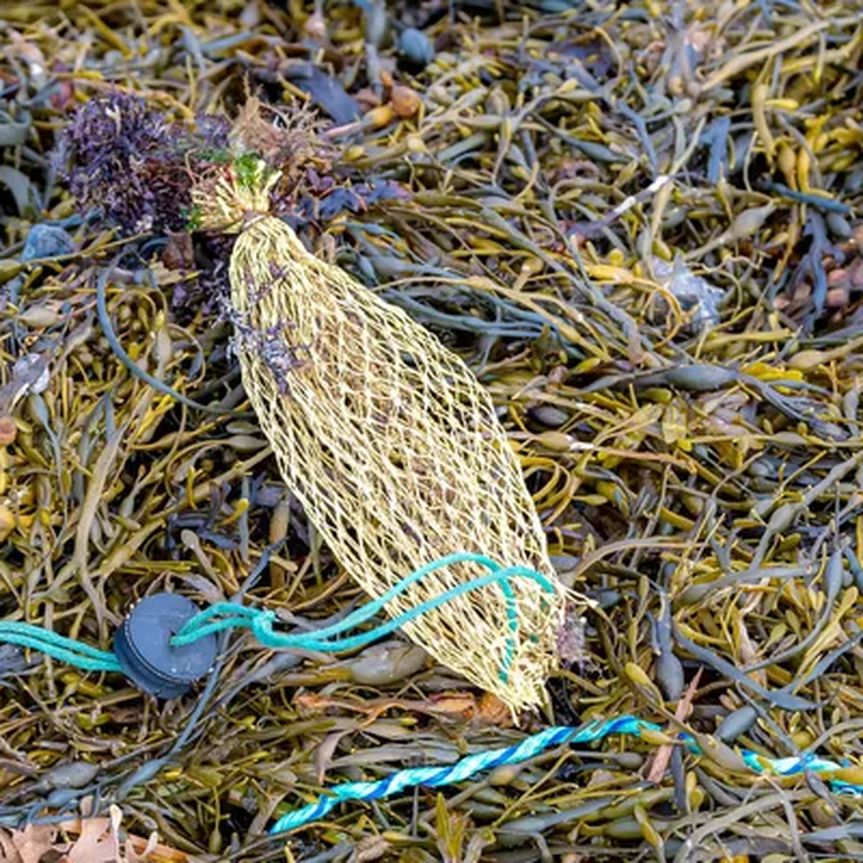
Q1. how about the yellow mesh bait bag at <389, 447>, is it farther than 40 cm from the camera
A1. Yes

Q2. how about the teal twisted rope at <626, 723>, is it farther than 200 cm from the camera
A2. No

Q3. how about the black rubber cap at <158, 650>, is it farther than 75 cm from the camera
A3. Yes

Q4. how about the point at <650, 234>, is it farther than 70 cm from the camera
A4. Yes

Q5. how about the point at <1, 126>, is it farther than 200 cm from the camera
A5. No

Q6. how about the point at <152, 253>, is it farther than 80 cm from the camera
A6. Yes

